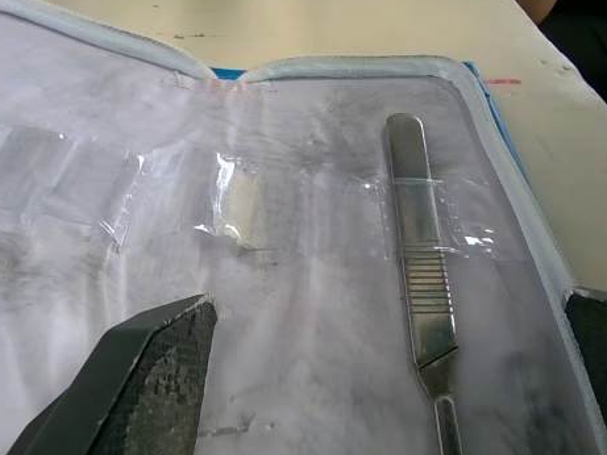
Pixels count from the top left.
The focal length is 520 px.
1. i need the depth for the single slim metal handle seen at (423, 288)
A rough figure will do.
approx. 4 inches
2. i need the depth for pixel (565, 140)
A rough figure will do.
approx. 7 inches
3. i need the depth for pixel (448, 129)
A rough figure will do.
approx. 6 inches
